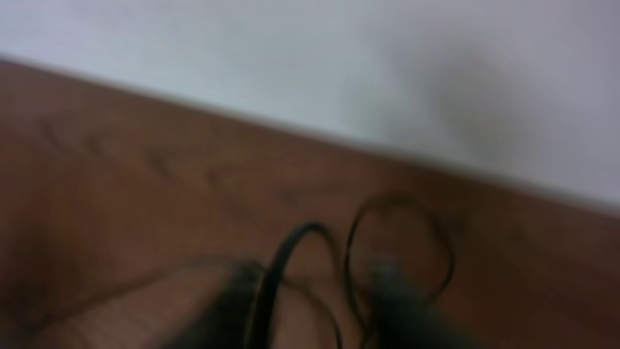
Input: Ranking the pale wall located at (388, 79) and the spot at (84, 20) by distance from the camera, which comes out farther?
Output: The spot at (84, 20).
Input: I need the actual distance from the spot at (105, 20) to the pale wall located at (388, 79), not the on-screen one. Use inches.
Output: ~13.5 inches.
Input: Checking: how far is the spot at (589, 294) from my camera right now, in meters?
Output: ~0.360 meters.
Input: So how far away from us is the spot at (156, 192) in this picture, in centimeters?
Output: ~42.8 centimeters.
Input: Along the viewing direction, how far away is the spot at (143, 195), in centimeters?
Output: ~42.7 centimeters.
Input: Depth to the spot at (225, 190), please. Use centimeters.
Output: ~42.7 centimeters.
